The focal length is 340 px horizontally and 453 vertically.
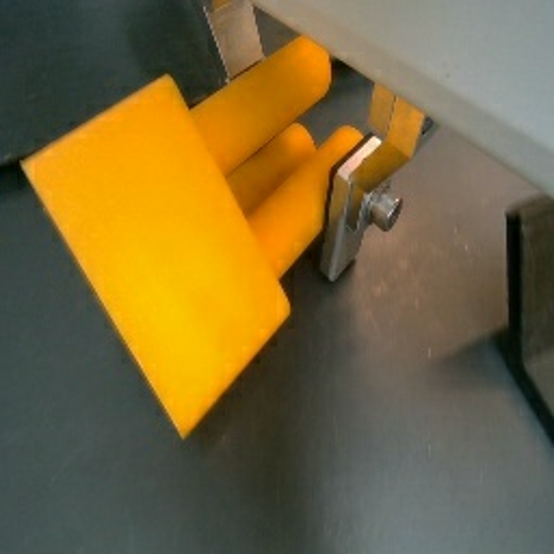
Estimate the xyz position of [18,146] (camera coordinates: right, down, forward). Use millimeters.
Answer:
(-126, -50, 167)

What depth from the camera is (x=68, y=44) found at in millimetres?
166

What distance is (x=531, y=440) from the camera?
0.367 ft

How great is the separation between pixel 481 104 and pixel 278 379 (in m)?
0.092

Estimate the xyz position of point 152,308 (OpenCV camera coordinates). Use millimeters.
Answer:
(-28, 5, 81)

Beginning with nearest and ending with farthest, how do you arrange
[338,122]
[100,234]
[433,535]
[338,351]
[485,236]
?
[100,234]
[433,535]
[338,351]
[485,236]
[338,122]

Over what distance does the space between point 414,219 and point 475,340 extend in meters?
0.048

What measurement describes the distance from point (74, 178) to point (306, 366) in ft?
0.283

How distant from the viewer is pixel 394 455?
0.111 metres

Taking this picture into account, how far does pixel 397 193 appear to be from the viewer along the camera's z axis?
0.530 feet

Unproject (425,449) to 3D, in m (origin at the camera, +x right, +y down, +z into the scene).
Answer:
(0.051, 0.042, 0.112)

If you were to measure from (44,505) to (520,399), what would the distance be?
0.162 meters

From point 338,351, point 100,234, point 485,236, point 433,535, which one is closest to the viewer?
point 100,234

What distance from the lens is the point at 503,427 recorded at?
114 mm

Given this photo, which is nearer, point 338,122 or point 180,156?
point 180,156

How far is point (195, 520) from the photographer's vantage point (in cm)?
10.5

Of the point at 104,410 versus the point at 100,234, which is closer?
the point at 100,234

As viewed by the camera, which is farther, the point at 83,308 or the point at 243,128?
the point at 83,308

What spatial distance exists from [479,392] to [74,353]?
151mm

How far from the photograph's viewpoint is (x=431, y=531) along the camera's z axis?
0.102 meters

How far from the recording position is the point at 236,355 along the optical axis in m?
0.090

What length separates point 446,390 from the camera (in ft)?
0.393
